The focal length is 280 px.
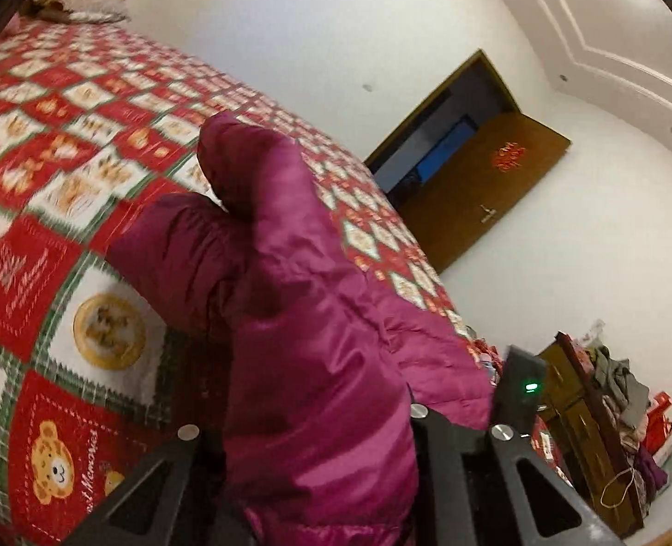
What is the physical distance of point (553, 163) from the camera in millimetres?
1609

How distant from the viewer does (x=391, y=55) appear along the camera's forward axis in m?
1.607

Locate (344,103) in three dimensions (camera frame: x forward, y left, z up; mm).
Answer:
(1829, -55, 1237)

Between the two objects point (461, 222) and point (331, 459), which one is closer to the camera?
point (331, 459)

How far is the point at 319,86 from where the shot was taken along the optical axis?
1.695 meters

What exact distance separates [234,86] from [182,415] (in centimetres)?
104.2

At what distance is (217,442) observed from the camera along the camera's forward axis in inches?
2.77

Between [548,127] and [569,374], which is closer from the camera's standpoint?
[569,374]

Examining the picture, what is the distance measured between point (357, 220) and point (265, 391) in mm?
562

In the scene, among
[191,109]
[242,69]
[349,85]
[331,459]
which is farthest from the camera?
[349,85]

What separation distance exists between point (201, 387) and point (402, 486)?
0.145 metres

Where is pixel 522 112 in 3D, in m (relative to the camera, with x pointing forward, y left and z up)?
(2.007, -1.780, 1.577)

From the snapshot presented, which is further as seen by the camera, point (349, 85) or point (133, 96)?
point (349, 85)

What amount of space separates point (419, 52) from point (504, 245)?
160.0cm

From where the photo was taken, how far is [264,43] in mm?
1378

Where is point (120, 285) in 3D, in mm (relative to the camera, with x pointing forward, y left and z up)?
(159, 152, -8)

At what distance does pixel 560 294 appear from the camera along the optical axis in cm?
137.0

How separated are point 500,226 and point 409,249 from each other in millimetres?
1628

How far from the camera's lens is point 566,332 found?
1.249m

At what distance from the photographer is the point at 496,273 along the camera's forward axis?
182.5 centimetres

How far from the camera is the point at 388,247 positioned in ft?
2.063

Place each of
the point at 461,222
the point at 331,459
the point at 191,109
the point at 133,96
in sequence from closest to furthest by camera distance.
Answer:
1. the point at 331,459
2. the point at 133,96
3. the point at 191,109
4. the point at 461,222

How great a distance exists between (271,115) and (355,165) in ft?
1.311
